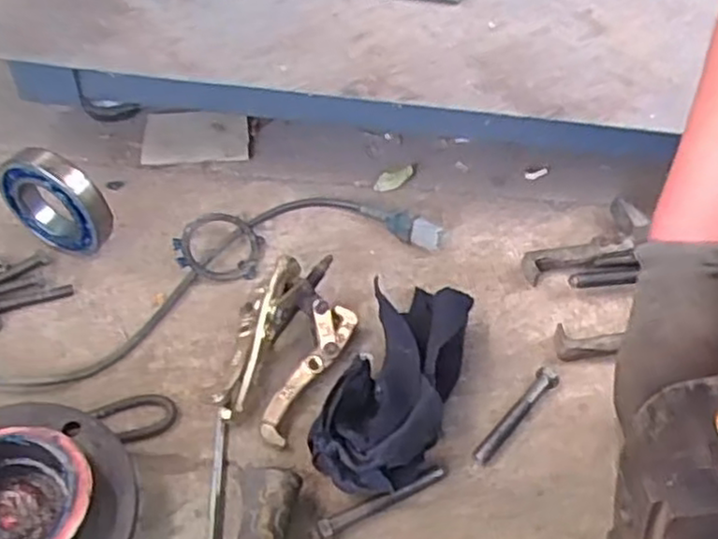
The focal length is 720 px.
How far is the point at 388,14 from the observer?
700 millimetres

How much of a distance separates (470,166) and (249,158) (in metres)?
0.222

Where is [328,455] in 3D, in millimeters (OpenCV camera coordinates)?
(-21, 127, 499)

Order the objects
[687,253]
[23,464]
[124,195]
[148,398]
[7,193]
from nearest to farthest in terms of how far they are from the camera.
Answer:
[687,253] < [23,464] < [148,398] < [7,193] < [124,195]

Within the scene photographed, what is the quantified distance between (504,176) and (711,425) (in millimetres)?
471

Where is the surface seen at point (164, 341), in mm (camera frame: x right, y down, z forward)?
(-155, 57, 572)

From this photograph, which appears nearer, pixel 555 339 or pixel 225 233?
pixel 555 339

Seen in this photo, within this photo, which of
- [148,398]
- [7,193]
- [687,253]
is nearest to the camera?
[687,253]

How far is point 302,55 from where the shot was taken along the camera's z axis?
2.149 feet

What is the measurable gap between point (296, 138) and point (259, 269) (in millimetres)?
178

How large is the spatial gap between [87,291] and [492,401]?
0.342 meters

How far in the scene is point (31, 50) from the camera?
0.636 m

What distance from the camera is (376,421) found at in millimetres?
502

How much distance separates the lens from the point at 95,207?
578mm

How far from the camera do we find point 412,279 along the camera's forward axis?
0.631 metres

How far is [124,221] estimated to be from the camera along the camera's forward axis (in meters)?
0.653

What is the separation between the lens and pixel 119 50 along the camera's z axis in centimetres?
64.1

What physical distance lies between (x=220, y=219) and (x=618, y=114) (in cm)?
35.8

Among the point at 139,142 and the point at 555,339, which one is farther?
the point at 139,142

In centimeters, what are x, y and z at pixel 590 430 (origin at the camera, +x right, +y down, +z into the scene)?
(17.4, 12.1, 55.0)

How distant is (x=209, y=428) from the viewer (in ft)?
1.716

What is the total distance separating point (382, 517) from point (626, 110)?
399mm

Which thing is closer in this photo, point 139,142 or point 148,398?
point 148,398
